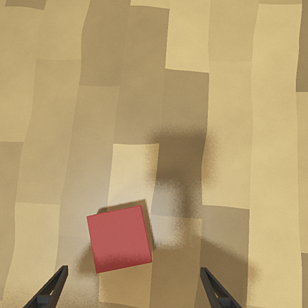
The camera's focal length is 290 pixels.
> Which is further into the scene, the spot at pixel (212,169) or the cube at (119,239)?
The spot at pixel (212,169).
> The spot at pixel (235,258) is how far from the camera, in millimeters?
242 millimeters.
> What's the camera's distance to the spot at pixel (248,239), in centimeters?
24.4 centimeters.
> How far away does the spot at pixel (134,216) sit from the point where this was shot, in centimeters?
20.6 centimeters.
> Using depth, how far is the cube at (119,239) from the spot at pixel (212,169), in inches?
4.0 inches.
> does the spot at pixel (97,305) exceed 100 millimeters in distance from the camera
Yes.
